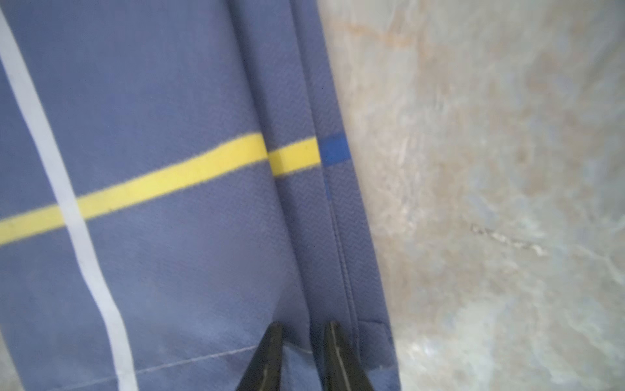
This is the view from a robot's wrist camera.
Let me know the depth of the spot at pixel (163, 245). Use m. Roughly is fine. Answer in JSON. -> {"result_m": 0.10}
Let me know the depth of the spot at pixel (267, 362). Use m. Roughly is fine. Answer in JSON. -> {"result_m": 0.07}
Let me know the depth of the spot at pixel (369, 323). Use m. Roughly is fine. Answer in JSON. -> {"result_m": 0.10}
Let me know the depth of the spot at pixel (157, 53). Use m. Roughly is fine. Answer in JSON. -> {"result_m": 0.09}
